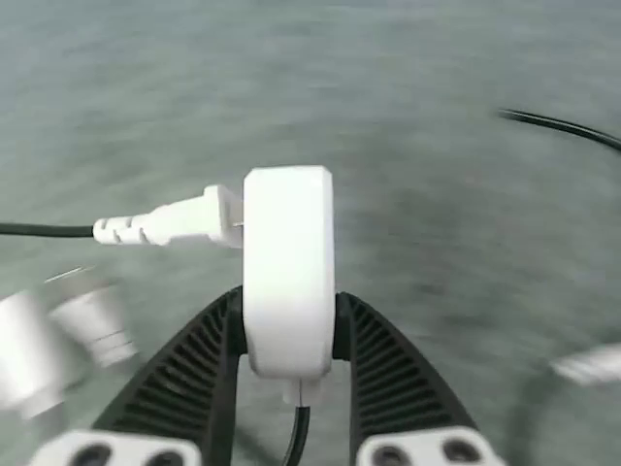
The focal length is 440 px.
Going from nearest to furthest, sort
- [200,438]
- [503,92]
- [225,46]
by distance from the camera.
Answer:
[200,438] → [503,92] → [225,46]

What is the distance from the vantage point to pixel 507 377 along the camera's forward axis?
0.670 ft

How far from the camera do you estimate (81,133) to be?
268mm

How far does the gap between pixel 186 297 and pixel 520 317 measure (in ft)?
0.550

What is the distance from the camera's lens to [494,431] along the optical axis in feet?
0.650

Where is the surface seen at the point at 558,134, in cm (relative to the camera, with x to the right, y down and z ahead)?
(12.7, -5.3, 23.4)

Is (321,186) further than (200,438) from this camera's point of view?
Yes

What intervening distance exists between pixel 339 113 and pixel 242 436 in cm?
17.8

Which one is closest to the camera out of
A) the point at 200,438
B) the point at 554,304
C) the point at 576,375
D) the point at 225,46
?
the point at 200,438

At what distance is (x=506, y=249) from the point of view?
22.0 cm

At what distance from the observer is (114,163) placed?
259 millimetres

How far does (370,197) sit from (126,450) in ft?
0.597

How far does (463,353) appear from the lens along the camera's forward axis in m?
0.209

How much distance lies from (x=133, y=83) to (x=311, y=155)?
0.126m

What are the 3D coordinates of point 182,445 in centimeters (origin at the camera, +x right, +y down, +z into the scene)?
(-2.3, 3.6, 7.4)

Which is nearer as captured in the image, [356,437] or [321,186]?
[356,437]

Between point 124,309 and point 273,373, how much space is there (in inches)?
5.88

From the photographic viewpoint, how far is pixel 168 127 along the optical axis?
262 mm

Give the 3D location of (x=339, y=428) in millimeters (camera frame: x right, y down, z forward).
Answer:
(9, 91, 206)

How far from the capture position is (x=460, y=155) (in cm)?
23.7

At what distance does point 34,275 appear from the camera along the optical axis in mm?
244

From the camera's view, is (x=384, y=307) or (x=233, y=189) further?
(x=233, y=189)

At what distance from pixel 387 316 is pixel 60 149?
0.712 feet
